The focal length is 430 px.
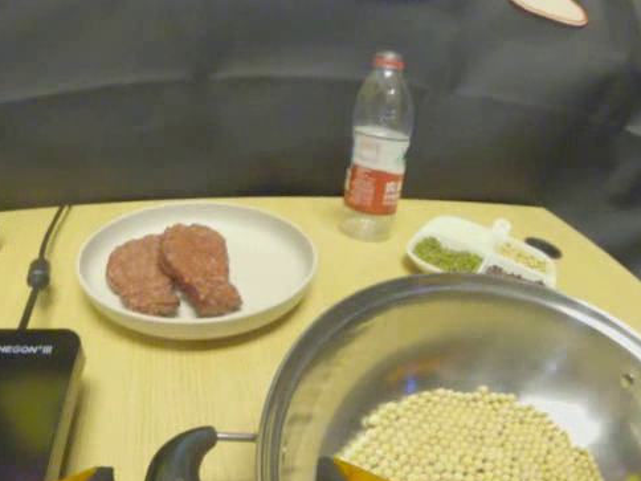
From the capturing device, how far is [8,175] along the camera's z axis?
0.446 m

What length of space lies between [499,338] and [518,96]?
0.524 meters

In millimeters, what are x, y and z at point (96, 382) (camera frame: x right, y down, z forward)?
(-149, 109, 242)

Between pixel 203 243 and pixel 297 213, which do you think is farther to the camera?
pixel 297 213

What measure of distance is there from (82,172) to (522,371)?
54.5 centimetres

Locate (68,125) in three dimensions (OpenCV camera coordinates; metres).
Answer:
(-0.306, -0.179, 0.452)

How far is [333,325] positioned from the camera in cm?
21.1

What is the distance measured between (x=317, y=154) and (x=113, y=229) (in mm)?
302

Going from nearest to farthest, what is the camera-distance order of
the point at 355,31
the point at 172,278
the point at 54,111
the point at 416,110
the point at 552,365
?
the point at 552,365 → the point at 172,278 → the point at 54,111 → the point at 355,31 → the point at 416,110

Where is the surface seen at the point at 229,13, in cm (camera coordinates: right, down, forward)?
(-9.0, -32.8, 45.8)

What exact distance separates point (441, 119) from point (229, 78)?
0.310 meters

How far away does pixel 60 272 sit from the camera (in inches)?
13.91

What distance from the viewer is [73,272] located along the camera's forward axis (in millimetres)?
357

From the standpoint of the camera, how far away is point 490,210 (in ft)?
2.140

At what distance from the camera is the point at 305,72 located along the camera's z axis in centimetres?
51.8

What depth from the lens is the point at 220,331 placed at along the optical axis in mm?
289

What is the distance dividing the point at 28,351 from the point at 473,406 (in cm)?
28.5

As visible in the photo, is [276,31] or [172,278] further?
[276,31]

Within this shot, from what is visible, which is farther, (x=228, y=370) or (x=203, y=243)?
(x=203, y=243)

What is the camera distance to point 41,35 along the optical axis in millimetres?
386

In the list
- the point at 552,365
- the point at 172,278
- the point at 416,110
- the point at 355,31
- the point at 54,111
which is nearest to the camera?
the point at 552,365

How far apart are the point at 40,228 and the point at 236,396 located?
0.363m

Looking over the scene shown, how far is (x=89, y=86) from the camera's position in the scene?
1.449 feet
